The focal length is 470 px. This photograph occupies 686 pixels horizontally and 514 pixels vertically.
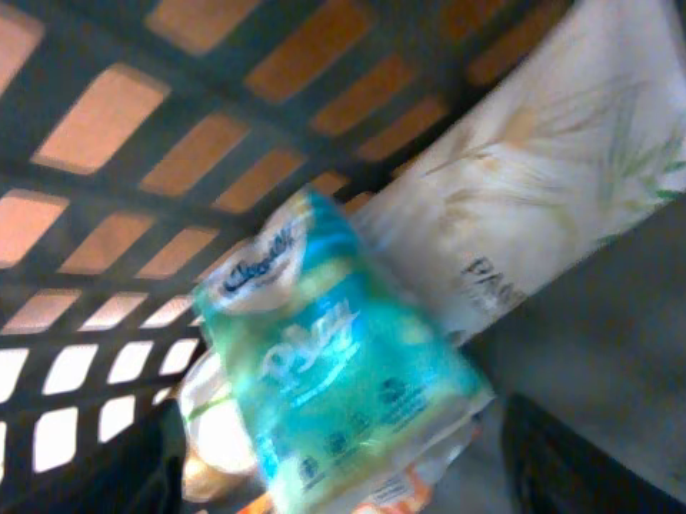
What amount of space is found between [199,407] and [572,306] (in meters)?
0.128

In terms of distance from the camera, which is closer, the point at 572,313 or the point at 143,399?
the point at 572,313

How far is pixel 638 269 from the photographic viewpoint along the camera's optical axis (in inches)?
5.45

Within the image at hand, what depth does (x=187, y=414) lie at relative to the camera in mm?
161

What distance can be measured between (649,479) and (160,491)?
0.446ft

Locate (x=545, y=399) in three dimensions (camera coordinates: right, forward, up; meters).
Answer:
(0.066, 0.150, -0.047)

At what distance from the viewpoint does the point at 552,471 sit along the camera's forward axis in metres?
0.068

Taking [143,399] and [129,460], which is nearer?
[129,460]

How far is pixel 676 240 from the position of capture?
13.4 cm

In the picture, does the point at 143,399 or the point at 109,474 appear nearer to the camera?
the point at 109,474

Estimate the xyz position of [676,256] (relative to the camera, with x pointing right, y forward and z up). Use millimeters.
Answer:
(98, 134, 0)

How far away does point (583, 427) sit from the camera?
5.68 inches

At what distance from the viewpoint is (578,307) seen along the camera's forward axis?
14.6cm

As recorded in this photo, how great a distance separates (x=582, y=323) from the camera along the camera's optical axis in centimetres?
14.5

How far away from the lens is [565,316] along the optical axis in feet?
0.485
